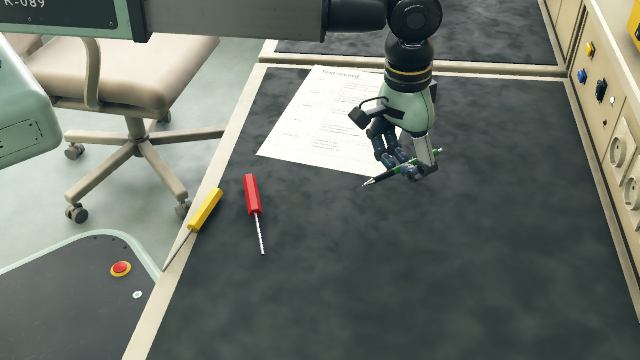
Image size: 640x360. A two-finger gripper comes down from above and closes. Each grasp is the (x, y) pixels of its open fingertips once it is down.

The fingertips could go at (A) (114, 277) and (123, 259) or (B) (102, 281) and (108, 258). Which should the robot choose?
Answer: A

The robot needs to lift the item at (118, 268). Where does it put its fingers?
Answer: [[116, 280], [124, 256]]

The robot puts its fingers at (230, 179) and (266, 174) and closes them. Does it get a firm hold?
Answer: No

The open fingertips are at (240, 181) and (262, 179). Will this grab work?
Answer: No

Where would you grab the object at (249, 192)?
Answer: [[234, 209], [273, 203]]

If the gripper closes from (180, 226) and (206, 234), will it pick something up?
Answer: Yes

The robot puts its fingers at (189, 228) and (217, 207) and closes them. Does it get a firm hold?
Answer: No

